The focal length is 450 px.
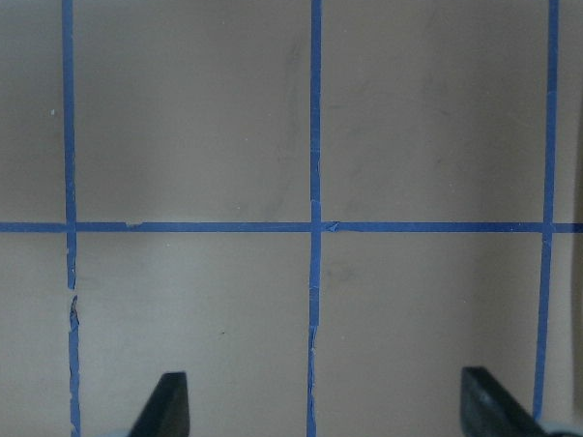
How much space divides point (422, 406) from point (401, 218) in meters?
0.20

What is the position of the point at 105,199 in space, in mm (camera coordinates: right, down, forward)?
(-184, -19, 444)

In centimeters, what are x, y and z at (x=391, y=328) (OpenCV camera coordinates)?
(10.2, 11.3, 46.3)

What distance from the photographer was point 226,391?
462 mm

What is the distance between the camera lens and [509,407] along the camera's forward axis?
119 mm

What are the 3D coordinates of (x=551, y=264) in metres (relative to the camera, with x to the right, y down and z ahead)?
(0.267, 0.047, 0.463)

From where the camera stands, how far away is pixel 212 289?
1.489ft

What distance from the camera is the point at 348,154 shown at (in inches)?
17.62

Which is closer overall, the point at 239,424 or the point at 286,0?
the point at 286,0

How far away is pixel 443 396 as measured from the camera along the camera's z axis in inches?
18.51

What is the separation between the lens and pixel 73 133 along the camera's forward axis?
43.8cm

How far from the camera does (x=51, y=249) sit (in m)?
0.45

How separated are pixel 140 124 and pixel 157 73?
0.05m

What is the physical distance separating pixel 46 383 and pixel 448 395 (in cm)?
41.4

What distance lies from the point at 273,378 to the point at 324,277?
11.7 cm

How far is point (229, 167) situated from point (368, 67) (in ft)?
0.55

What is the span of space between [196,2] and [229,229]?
0.22 metres

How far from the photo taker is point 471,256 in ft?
1.51

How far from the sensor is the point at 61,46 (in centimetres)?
43.1
